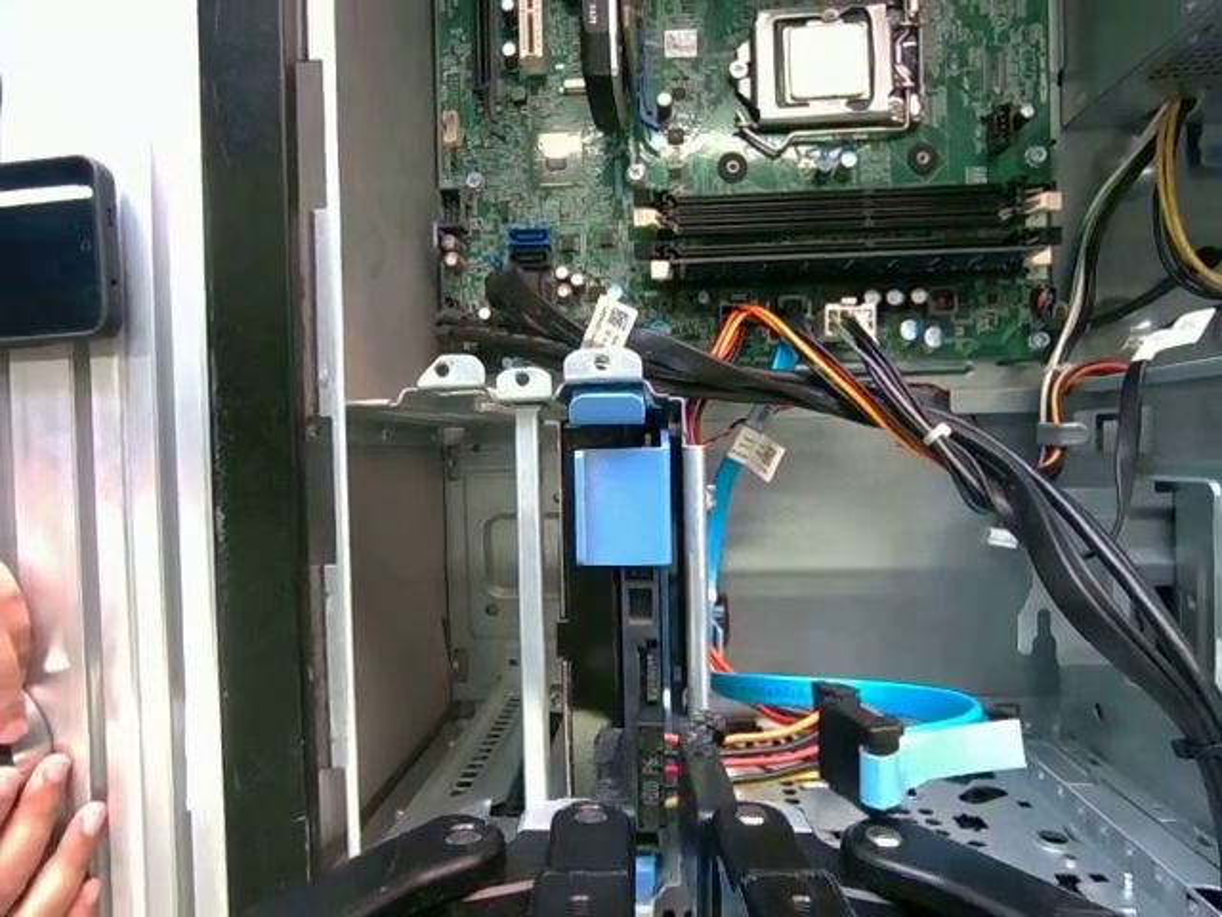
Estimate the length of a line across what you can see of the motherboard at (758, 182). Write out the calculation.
Actual size ≈ 24.3 cm
Edge pixels: (440, 182), (1053, 182)
Apparent size = 1053 - 440 = 613 px
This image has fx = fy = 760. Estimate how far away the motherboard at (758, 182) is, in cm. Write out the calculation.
Distance = focal length · actual size / apparent size = 760 · 24.3 / 613 = 30.1 cm
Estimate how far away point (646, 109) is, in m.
0.296
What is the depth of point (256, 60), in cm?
15.4
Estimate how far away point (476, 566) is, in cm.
32.5
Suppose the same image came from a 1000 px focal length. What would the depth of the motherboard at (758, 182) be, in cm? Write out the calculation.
Distance = focal length · actual size / apparent size = 1000 · 24.3 / 613 = 39.6 cm
